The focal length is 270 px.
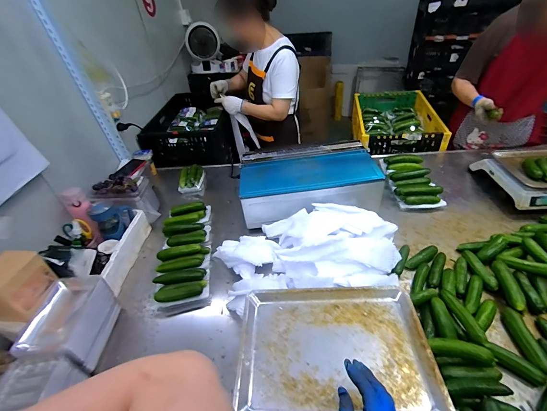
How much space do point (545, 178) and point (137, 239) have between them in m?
1.44

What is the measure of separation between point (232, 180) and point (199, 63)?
4.227ft

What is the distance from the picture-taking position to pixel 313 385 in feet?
1.55

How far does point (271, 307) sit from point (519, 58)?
1336 mm

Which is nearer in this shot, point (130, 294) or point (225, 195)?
point (130, 294)

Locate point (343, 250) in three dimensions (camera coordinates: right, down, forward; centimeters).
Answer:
(19.7, 12.7, 77.3)

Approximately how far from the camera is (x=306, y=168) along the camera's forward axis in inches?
41.17

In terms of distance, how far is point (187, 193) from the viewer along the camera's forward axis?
1254mm

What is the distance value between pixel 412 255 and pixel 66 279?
1.01m

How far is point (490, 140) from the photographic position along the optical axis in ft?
4.22

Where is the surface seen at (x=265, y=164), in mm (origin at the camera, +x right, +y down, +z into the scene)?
(-33, -159, 1061)

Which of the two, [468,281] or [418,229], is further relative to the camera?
[418,229]

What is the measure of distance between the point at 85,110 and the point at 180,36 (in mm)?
1309

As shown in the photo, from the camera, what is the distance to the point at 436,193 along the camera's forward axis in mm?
1016

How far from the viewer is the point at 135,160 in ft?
4.19

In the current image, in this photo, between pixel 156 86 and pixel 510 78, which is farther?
pixel 156 86

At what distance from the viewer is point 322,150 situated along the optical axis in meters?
1.10

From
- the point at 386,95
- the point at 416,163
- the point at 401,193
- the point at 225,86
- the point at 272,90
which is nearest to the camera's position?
the point at 401,193

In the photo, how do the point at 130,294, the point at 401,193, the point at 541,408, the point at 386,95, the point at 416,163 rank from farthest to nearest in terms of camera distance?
the point at 386,95 → the point at 416,163 → the point at 401,193 → the point at 130,294 → the point at 541,408

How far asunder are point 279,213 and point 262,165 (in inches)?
7.94

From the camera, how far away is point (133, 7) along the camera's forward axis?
57.50 inches

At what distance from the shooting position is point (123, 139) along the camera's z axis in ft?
4.07

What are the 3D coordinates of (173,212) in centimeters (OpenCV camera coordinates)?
(-38.5, 2.9, 106.0)
